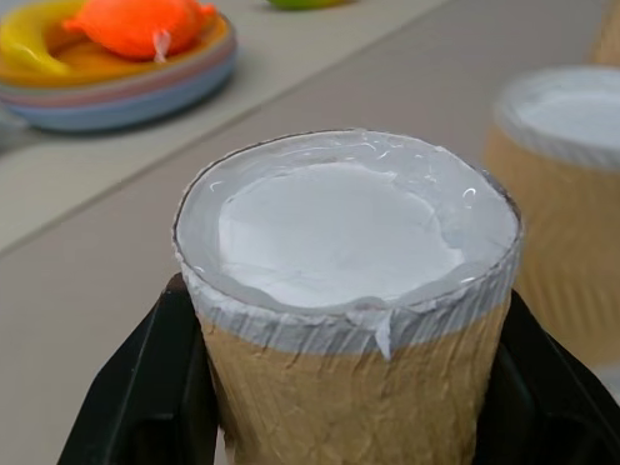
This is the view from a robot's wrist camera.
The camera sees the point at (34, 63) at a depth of 30.9 cm.
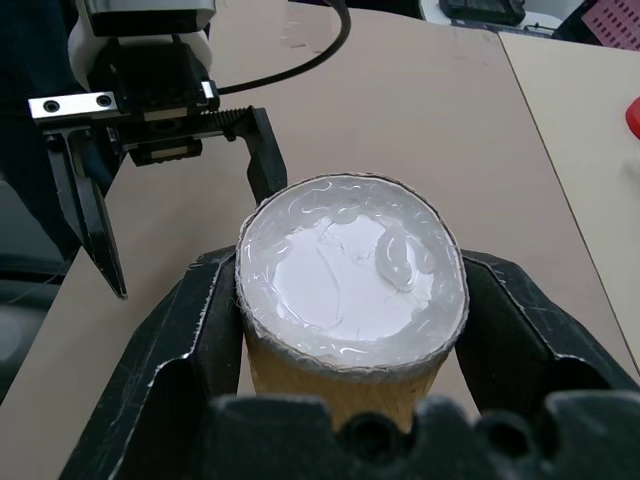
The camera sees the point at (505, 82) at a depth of 49.7 cm.
